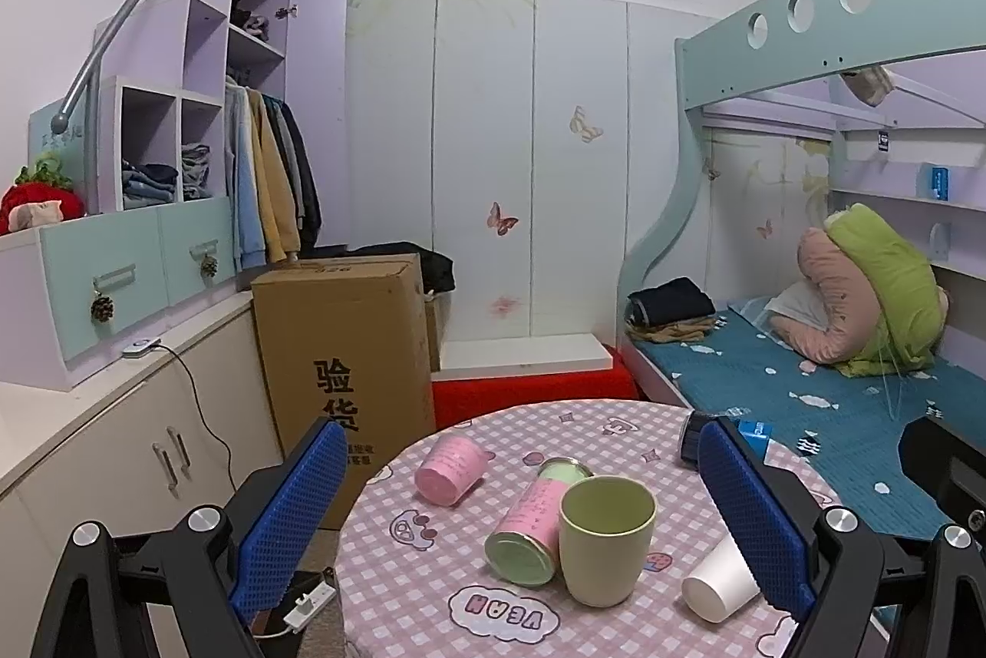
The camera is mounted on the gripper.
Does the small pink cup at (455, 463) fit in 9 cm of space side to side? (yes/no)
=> Yes.
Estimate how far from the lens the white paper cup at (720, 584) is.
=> Approx. 29.8 cm.
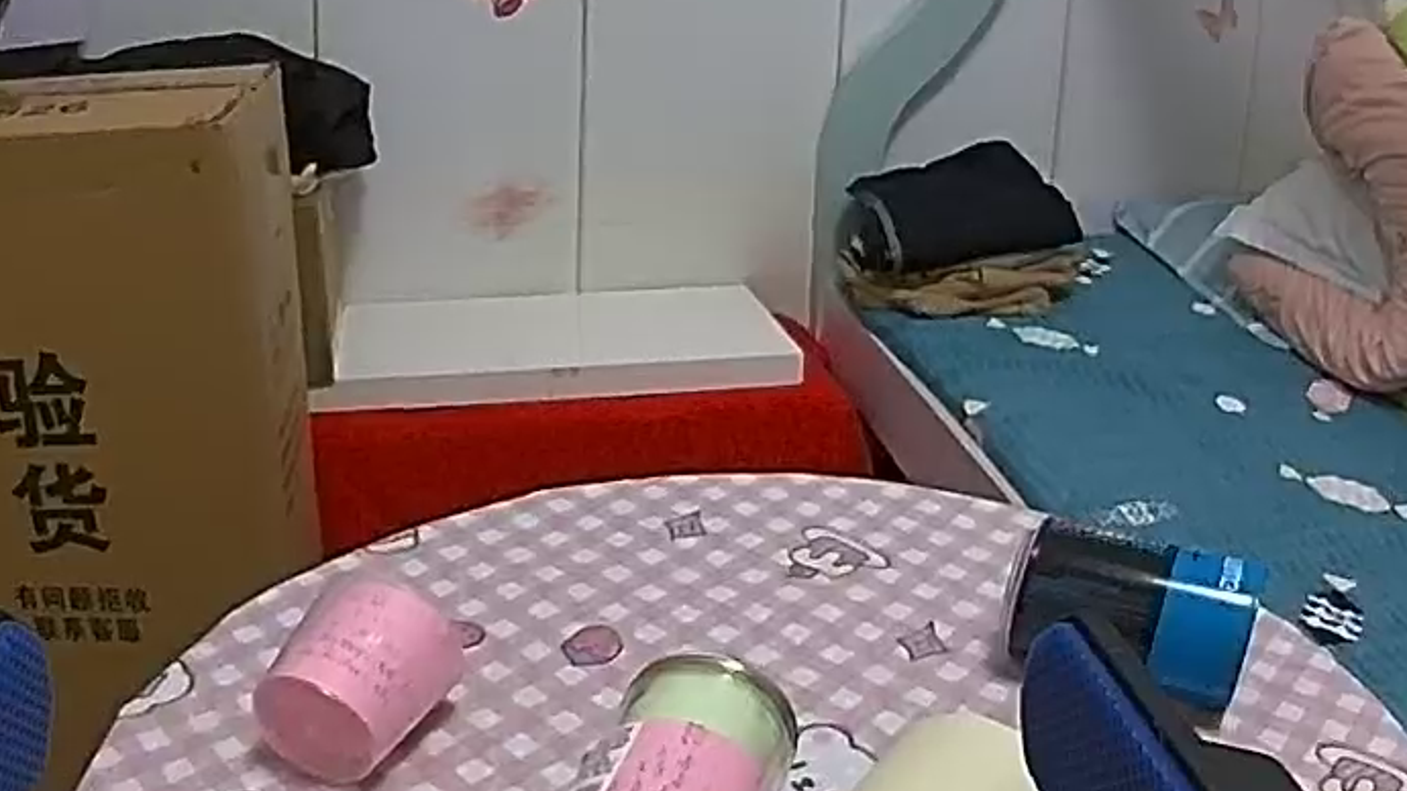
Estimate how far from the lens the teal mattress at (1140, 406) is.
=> Approx. 141.6 cm.
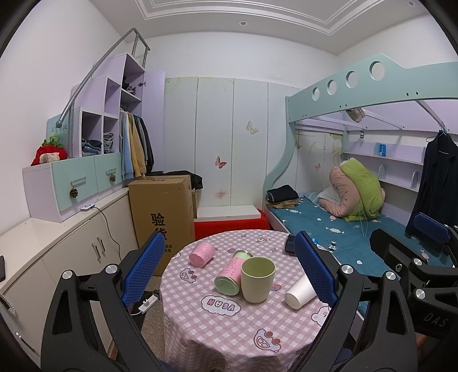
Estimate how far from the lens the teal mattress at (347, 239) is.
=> Approx. 106.5 cm.
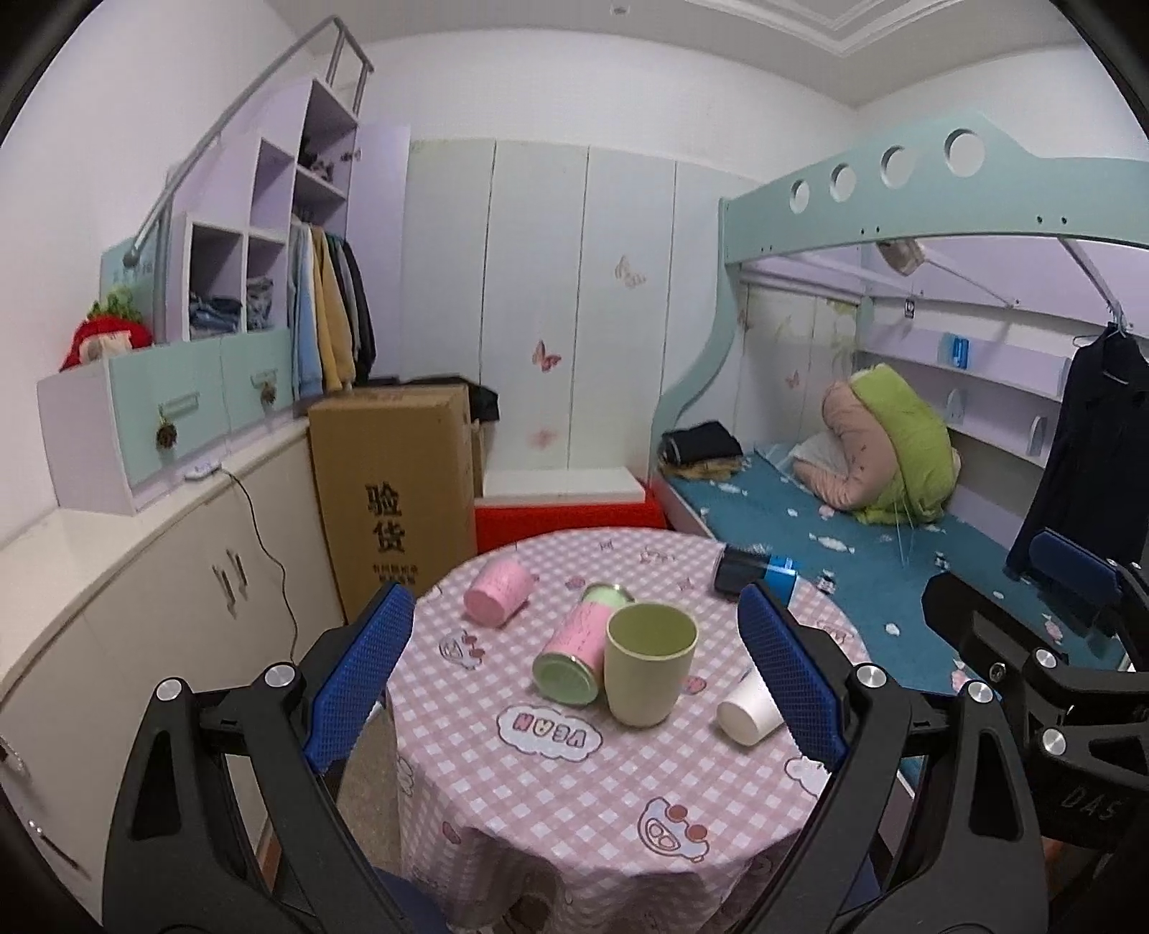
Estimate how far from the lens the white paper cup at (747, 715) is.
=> Approx. 31.2 cm.
